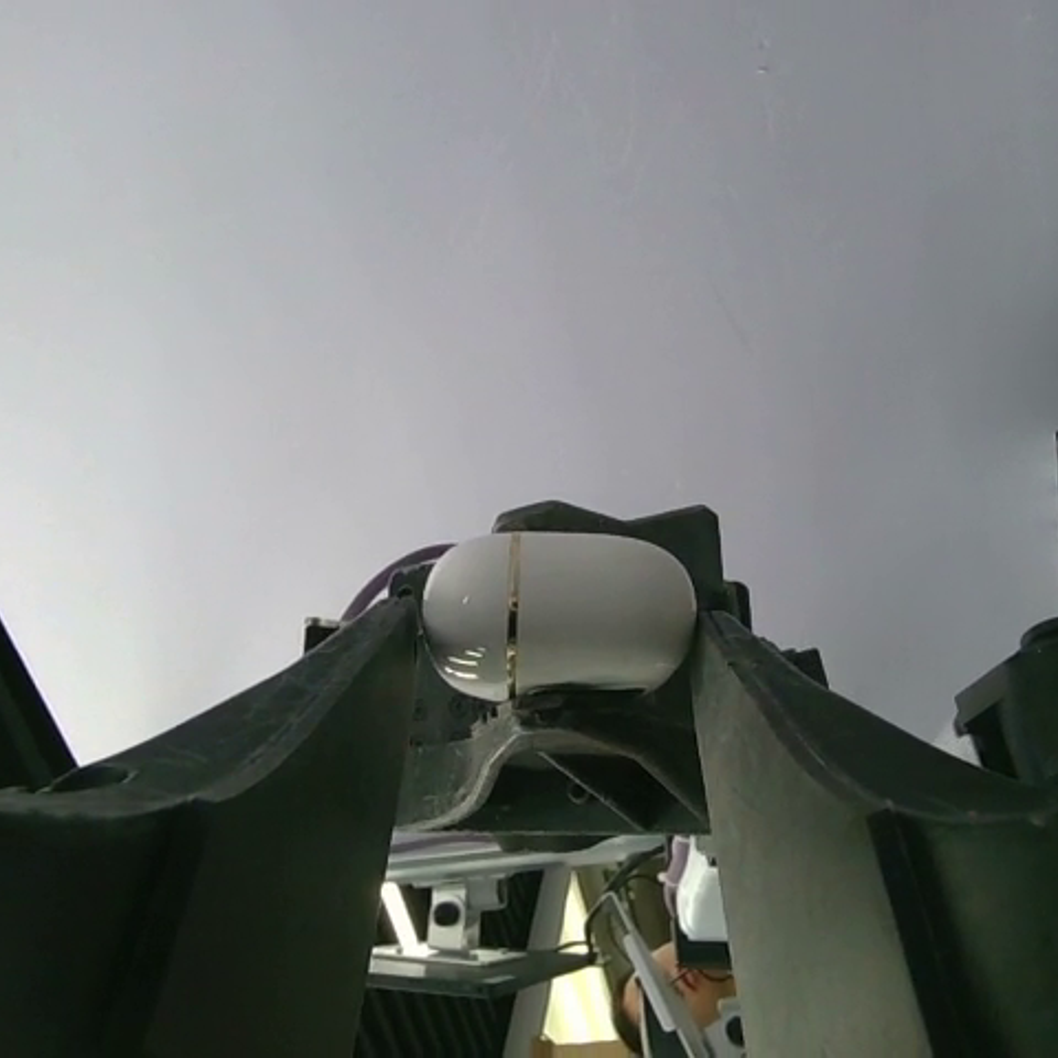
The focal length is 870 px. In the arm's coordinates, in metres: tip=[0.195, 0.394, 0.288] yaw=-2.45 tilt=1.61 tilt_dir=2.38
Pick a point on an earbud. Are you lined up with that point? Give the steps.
Earbud: pixel (527, 611)
Spot straight below the gripper: (657, 619)
Offset right in the picture ≈ -0.012 m
Offset up in the picture ≈ 0.002 m
Picture right, in the arm's axes = (cos(yaw), sin(yaw)) = (cos(-2.45), sin(-2.45)) = (-0.770, -0.638)
Picture up, in the arm's axes = (-sin(yaw), cos(yaw)) = (0.638, -0.770)
Move = offset right · picture right + offset up · picture up = -0.012 · (-0.770, -0.638) + 0.002 · (0.638, -0.770) = (0.011, 0.006) m
New position = tip + move = (0.195, 0.394) + (0.011, 0.006) = (0.206, 0.400) m
Distance to move = √(0.011² + 0.006²) = 0.013 m
Lined up (within 0.02 m)? 0.013 < 0.02, so yes
